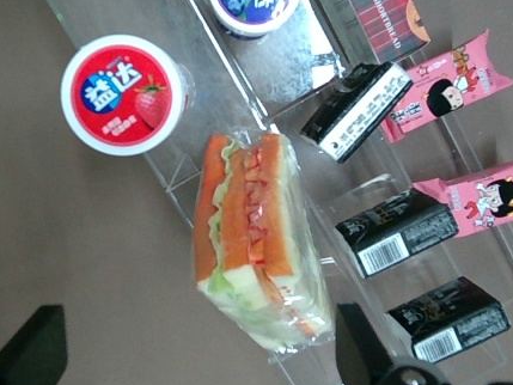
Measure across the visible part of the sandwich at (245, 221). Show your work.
Physical size: about 14.1 cm
Endpoints: (225, 135), (275, 350)
Size in pixels = sqrt((275 - 225)^2 + (350 - 135)^2) = 221 px
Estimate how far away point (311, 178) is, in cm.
44.8
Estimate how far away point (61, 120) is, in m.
0.43
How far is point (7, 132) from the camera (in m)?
0.43
